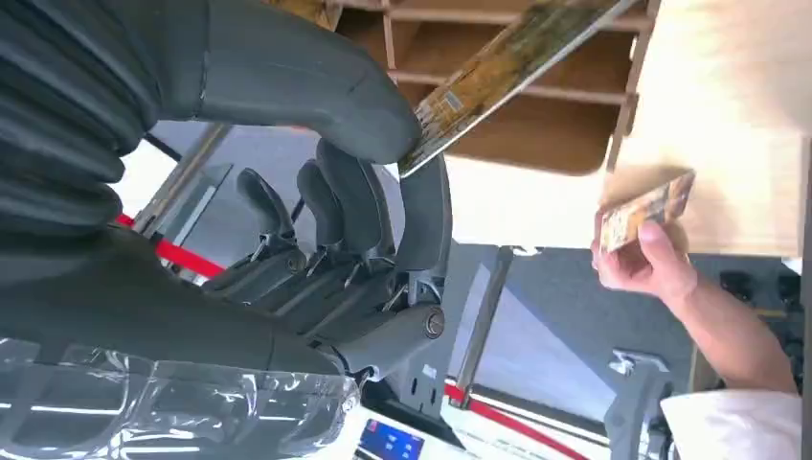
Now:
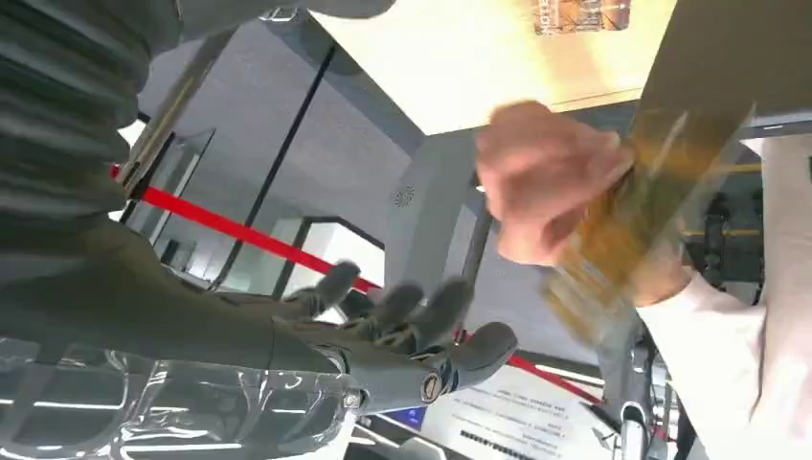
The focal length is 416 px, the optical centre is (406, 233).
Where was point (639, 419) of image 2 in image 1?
out of view
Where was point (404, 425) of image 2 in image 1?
out of view
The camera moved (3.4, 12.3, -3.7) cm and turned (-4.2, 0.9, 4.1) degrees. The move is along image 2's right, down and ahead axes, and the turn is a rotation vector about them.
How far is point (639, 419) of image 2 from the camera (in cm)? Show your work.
In image 1: out of view, so can't triangulate
Depth: about 175.4 cm
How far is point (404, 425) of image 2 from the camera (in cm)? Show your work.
In image 1: out of view, so can't triangulate
Depth: about 859.1 cm
